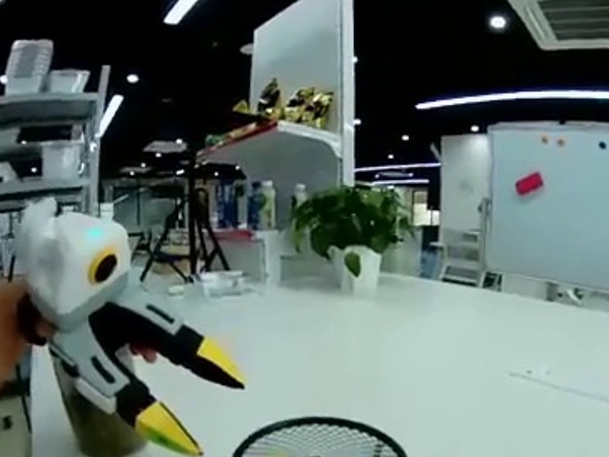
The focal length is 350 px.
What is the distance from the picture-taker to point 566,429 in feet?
0.86

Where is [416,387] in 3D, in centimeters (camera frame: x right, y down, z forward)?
(14.7, 20.5, 40.8)

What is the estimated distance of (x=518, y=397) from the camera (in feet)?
1.15

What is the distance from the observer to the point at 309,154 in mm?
1403

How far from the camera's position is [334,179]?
1355mm

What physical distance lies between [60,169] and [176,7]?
139.5cm

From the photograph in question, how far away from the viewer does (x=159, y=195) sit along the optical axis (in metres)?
5.25

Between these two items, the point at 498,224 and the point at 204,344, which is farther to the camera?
the point at 498,224

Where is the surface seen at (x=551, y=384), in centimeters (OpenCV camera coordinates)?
(35.2, 20.5, 37.0)

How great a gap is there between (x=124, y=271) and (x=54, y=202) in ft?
0.25

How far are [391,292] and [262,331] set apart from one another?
1.555ft

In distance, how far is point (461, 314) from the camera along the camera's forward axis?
744 millimetres

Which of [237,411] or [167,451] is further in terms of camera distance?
[237,411]

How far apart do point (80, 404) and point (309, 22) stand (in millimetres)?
1660

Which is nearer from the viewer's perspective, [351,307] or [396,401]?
[396,401]

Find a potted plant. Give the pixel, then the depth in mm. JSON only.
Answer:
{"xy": [349, 220], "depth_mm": 956}

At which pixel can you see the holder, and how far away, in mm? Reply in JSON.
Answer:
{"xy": [319, 439], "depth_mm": 175}

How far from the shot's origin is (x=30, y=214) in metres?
0.19

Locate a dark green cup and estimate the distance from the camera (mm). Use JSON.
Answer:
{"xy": [102, 421], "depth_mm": 239}

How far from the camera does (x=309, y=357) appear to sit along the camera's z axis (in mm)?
521
